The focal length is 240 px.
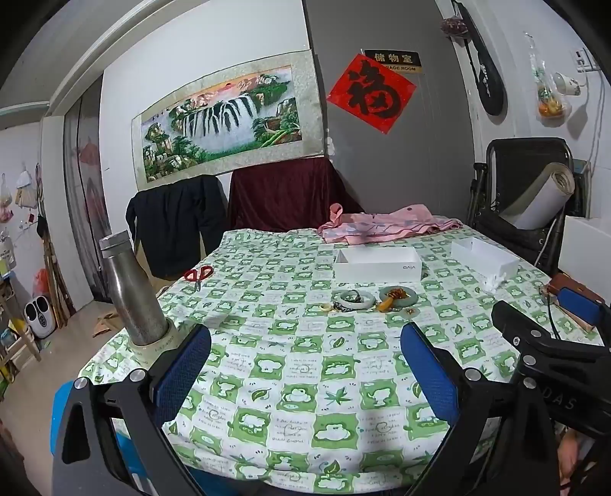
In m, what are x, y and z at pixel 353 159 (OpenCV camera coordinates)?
(0.221, -0.471, 1.016)

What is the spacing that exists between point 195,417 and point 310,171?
33.69 inches

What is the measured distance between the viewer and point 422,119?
879mm

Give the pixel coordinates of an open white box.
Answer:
[378,263]

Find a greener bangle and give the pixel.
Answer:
(399, 295)

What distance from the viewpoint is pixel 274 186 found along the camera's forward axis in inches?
35.73

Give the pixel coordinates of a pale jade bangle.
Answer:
(357, 299)

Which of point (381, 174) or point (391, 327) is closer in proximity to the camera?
point (391, 327)

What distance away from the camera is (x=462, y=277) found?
433 millimetres

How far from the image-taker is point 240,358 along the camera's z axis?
308mm

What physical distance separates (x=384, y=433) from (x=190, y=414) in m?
0.217

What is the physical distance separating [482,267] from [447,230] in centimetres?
36.9

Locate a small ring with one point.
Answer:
(326, 306)

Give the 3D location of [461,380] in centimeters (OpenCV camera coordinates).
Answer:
(5.4, 4.2, 6.1)

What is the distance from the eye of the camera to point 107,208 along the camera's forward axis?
1.290m

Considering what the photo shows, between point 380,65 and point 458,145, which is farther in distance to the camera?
point 458,145

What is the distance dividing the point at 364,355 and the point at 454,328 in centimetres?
15.4

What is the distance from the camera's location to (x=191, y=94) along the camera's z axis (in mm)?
925

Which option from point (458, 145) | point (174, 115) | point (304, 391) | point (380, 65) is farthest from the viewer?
point (174, 115)

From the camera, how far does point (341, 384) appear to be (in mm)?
249

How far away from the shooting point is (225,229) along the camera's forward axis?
3.297 ft

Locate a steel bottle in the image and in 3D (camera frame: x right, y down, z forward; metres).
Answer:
(131,290), at (-0.237, 0.041, 0.253)
